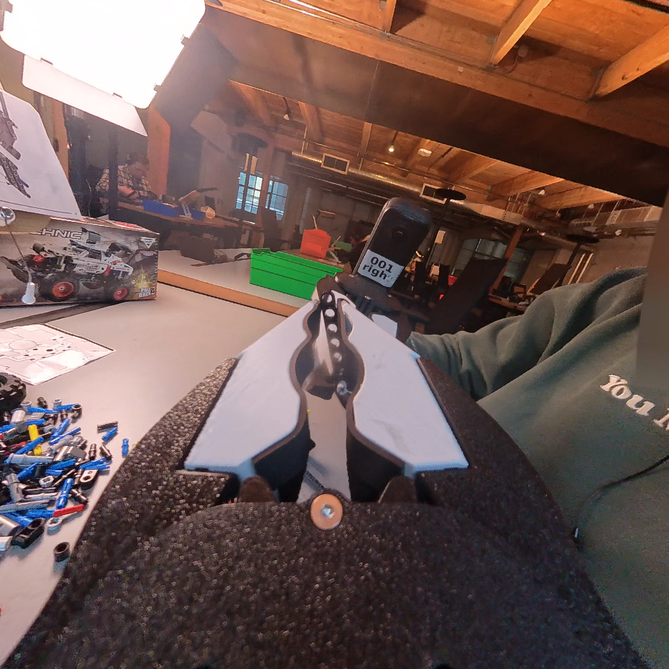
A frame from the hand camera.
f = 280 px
<question>hey which is further back, pixel (365,93) or pixel (576,598)</question>
<answer>pixel (365,93)</answer>
<question>Find the distance between pixel (549,359) and pixel (47,461). I need it in cm. Number only.</question>
<answer>47.2</answer>
<question>Need to know if pixel (549,359) is further from the camera than pixel (465,285). Answer yes or no.</question>
<answer>No</answer>
<question>Range to pixel (206,490) (cm)? Number only.</question>
<answer>5.9</answer>
<question>How far does the camera sit from pixel (44,341) (cm)? Number only.</question>
<answer>36.7</answer>
<question>What's the depth to pixel (47,461) (cm)? Number only.</question>
<answer>22.0</answer>
<question>Between pixel (44,341) and pixel (365,93), what's the distance (cm)? Number only.</question>
<answer>454.7</answer>
